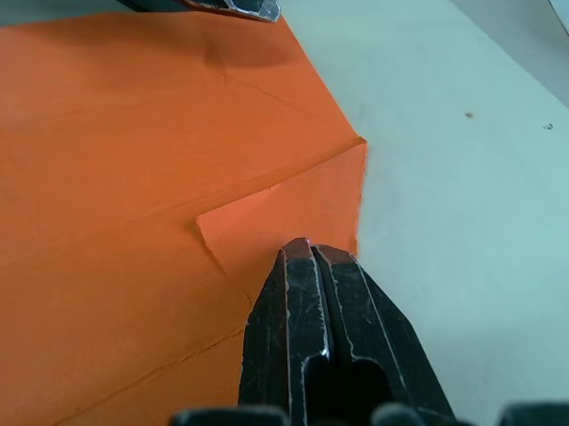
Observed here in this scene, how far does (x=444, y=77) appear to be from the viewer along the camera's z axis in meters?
0.178

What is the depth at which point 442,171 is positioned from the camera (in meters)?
0.143

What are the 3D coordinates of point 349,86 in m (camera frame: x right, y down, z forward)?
(0.028, -0.055, 0.160)

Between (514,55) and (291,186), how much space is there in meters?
0.170

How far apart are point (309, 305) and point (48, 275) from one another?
0.071 meters

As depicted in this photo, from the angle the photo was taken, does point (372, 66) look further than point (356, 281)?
Yes

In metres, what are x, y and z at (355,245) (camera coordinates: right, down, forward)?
(0.022, 0.010, 0.116)

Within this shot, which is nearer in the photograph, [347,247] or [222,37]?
[347,247]

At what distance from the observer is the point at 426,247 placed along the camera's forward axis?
0.402ft

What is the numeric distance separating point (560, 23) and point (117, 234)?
287mm

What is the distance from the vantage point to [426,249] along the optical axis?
0.122m

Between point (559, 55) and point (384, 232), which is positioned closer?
point (384, 232)

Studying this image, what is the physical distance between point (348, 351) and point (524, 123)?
0.538ft

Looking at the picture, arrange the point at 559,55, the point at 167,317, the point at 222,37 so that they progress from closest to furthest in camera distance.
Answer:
the point at 167,317
the point at 222,37
the point at 559,55

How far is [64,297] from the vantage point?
0.092 m

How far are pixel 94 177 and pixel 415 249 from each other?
0.342 feet

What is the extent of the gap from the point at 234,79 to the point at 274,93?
0.055ft

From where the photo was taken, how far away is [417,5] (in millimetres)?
211

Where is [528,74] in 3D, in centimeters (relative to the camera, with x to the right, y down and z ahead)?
(13.0, -7.4, 19.3)

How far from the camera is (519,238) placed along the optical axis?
5.19 inches

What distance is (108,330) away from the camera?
0.295 ft

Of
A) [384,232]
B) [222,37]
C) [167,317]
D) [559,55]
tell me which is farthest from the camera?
[559,55]

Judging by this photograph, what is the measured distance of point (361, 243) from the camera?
0.390 ft
